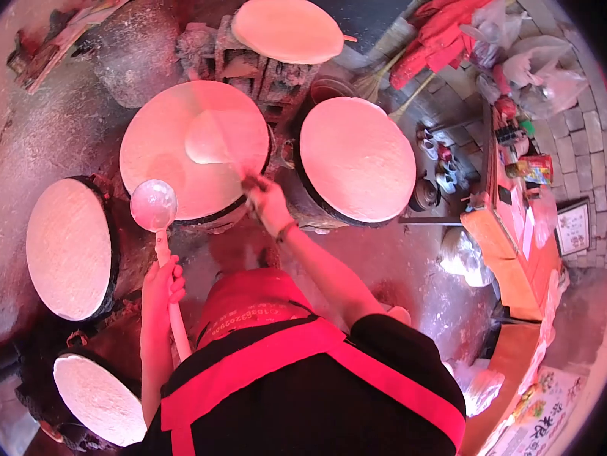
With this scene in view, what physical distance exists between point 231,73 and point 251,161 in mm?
508

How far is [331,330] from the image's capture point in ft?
0.847

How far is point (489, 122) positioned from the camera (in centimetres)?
96.0

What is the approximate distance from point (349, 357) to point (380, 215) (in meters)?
0.474

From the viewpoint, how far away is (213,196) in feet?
1.579

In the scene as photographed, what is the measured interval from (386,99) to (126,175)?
1866 mm

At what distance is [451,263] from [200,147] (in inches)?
76.43

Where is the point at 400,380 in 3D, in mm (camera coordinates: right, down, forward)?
(97, 145, 175)

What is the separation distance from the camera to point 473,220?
0.993 metres

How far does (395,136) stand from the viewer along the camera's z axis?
663mm

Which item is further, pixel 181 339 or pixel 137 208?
pixel 137 208

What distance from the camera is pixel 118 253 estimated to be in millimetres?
419

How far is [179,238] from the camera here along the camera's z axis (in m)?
1.171

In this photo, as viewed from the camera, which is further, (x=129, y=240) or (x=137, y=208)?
(x=129, y=240)

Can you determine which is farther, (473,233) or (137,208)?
(473,233)

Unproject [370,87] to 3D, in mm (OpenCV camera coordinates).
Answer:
(502, -1009, 1416)

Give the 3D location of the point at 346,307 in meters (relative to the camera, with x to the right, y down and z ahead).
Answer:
(0.077, 0.136, 0.385)

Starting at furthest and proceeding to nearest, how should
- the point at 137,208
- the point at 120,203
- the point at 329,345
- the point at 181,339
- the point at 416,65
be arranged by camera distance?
the point at 416,65, the point at 120,203, the point at 137,208, the point at 181,339, the point at 329,345

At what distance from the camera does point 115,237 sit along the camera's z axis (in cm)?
41.6

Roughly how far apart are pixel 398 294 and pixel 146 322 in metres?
1.715

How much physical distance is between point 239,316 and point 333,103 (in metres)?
0.602

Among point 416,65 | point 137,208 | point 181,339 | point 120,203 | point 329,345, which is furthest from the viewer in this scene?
point 416,65

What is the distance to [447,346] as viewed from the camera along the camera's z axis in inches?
70.20
